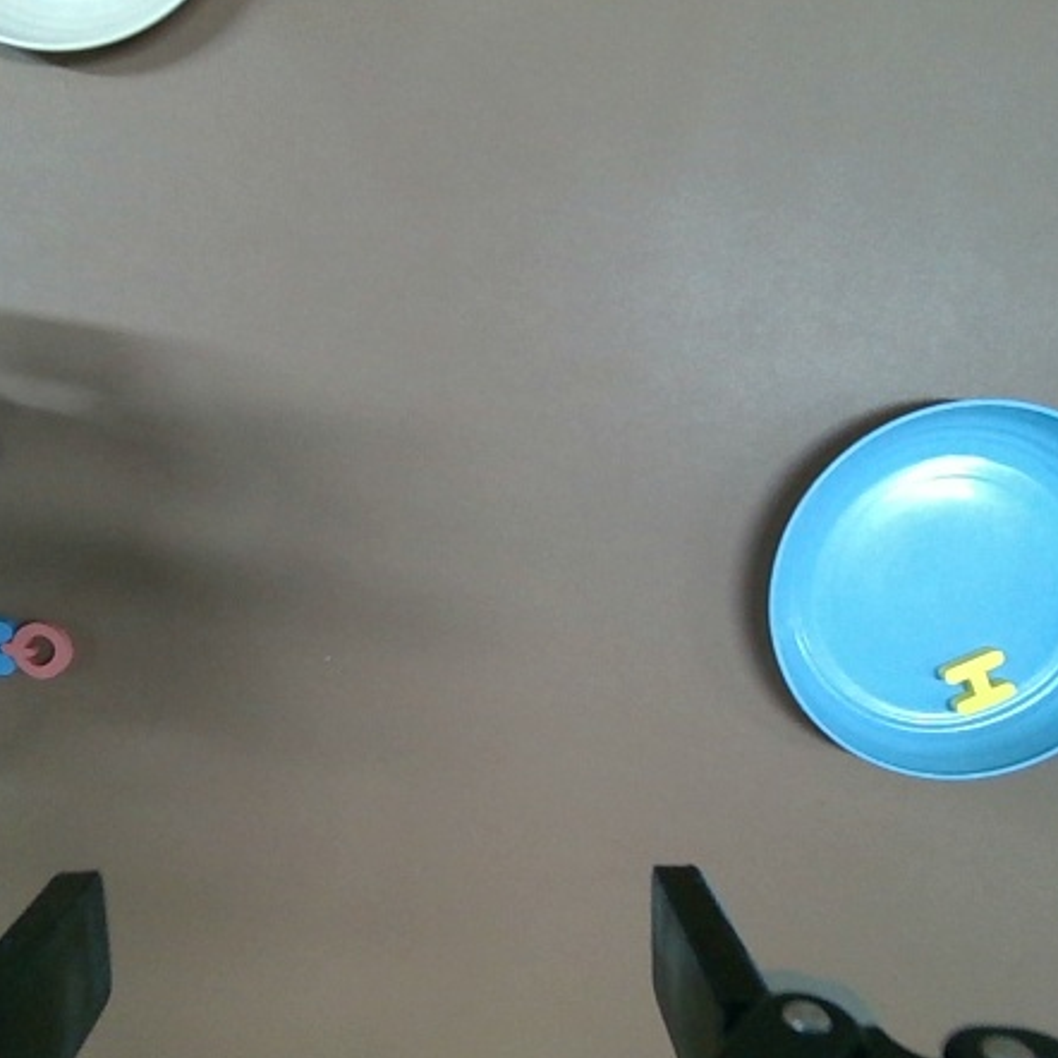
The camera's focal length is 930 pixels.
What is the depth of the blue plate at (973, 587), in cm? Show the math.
Actual size ≈ 19.6 cm
Edges: (970, 400), (970, 776)
Apparent size = 776 - 400 = 376 px
Depth = focal length × actual size / apparent size = 930 × 19.6 / 376 = 48.5 cm
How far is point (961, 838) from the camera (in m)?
0.514
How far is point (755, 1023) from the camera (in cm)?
10.5
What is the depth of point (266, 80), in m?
0.459
